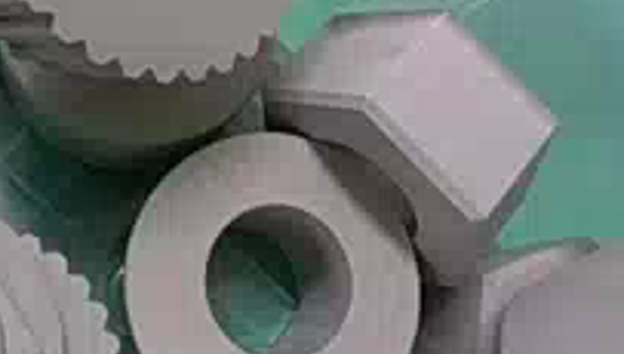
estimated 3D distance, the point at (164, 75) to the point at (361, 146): 2.9 in
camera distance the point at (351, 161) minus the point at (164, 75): 2.7 in
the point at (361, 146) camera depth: 8.5 in
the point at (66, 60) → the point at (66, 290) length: 2.8 in
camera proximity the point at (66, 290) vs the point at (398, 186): the point at (66, 290)
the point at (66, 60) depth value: 6.5 in
